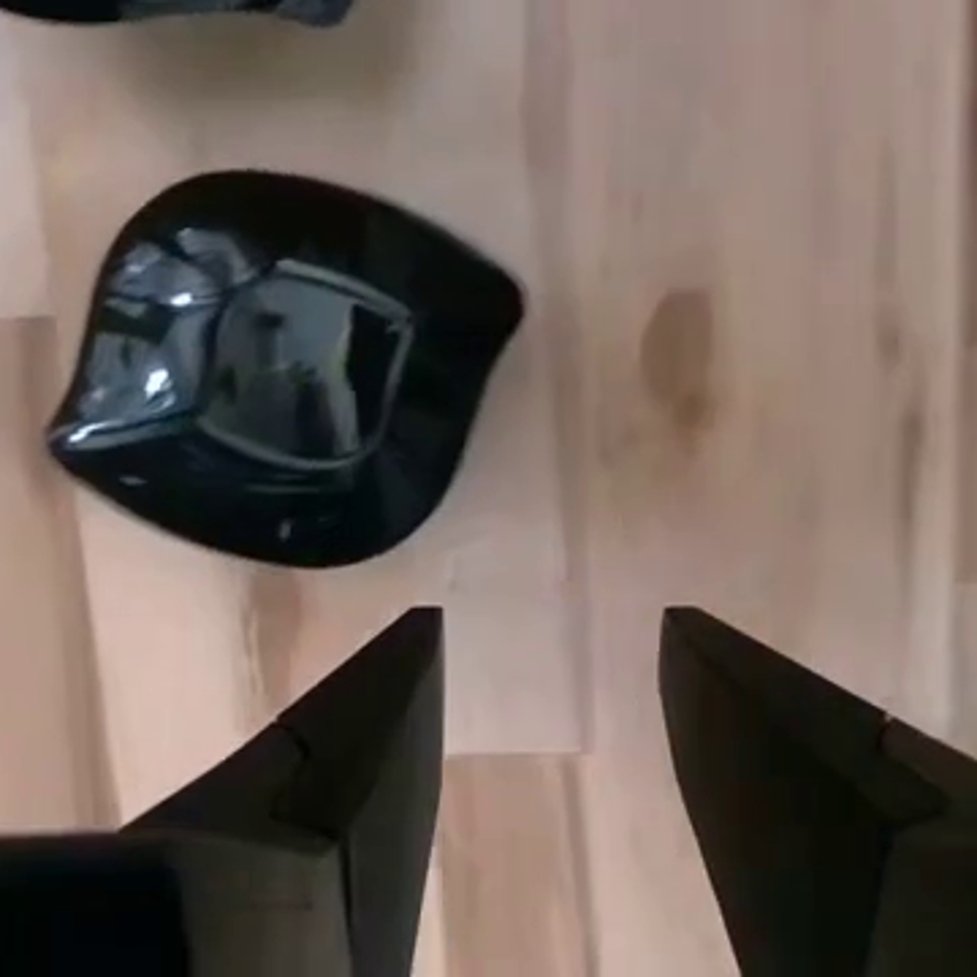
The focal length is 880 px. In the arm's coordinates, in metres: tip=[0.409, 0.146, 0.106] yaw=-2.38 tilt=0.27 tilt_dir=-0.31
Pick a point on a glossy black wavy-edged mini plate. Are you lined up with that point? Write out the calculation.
Glossy black wavy-edged mini plate: pixel (305, 324)
Going straight down, the gripper lands at: (583, 513)
Offset right in the image ≈ -0.059 m
Offset up in the image ≈ 0.044 m
Image right, in the arm's axes = (cos(yaw), sin(yaw)) = (cos(-2.38), sin(-2.38)) = (-0.724, -0.690)
Image up, in the arm's axes = (-sin(yaw), cos(yaw)) = (0.690, -0.724)
Move = offset right × image right + offset up × image up = -0.059 × (-0.724, -0.690) + 0.044 × (0.690, -0.724) = (0.073, 0.009) m
Goal = tip + move = (0.409, 0.146) + (0.073, 0.009) = (0.482, 0.155) m
Length of the move = √(0.073² + 0.009²) = 0.074 m
Lined up (within 0.02 m)? 0.074 ≥ 0.02, so no
